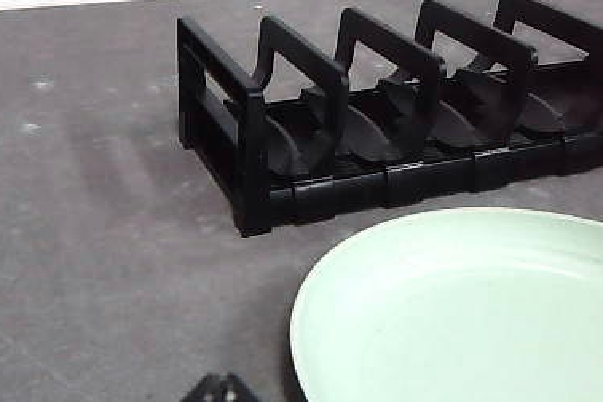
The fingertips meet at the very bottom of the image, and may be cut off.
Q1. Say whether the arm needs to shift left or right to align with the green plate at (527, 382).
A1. Right.

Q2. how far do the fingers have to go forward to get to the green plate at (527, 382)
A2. Approx. 13.1 centimetres.

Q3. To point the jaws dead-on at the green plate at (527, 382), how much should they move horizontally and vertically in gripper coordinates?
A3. 11.9 centimetres to the right / 7.3 centimetres down.

